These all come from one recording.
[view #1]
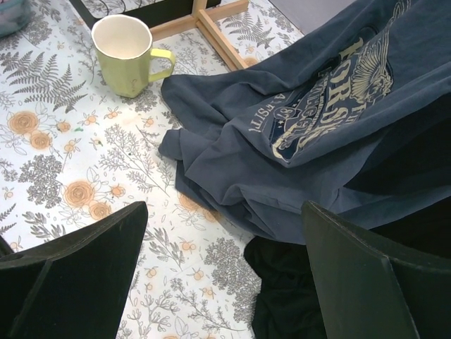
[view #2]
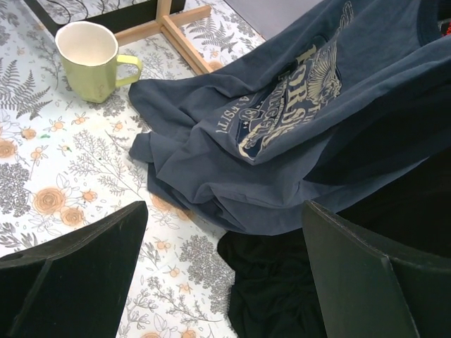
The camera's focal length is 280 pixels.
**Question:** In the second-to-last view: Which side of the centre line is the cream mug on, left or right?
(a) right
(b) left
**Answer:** b

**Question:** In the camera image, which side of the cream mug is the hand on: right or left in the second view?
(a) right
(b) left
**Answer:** a

